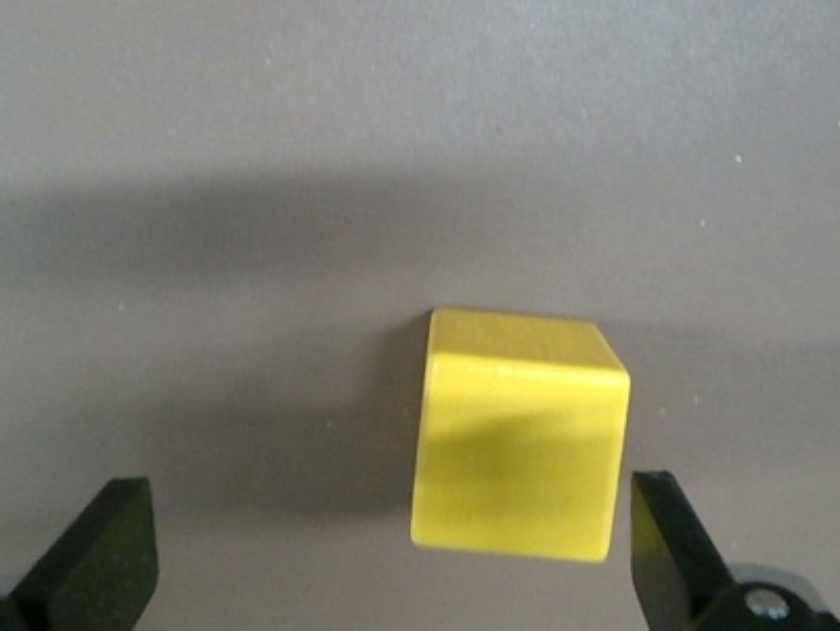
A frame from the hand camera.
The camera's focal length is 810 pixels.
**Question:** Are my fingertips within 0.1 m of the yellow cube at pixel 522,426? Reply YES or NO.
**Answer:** YES

